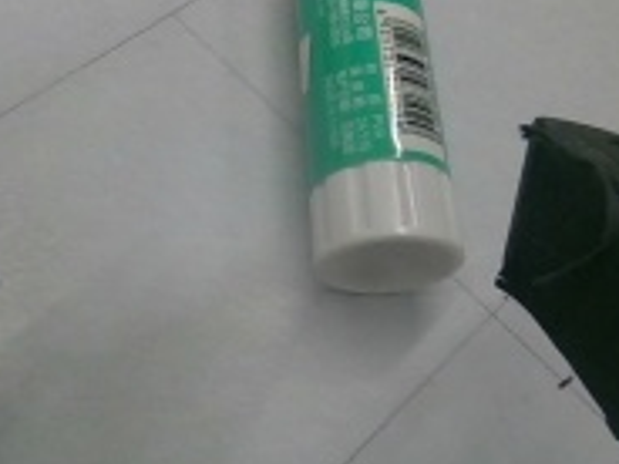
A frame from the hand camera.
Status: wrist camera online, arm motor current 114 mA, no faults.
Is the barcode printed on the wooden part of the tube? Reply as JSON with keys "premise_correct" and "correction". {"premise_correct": false, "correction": "The tube has no wooden part; the barcode is on its printed label."}
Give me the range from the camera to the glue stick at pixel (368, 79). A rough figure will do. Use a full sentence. The depth of the glue stick at pixel (368, 79) is 13 cm.
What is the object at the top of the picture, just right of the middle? It is a tube that looks like a glue stick.
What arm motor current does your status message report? 114 mA
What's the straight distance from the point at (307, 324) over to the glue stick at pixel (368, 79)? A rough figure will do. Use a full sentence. From the point at (307, 324) to the glue stick at pixel (368, 79) it is 5 cm.
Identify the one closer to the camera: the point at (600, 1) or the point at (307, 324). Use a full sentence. Comparing how far the point at (600, 1) and the point at (307, 324) are from the camera, the nearer is the point at (307, 324).
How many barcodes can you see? Just one
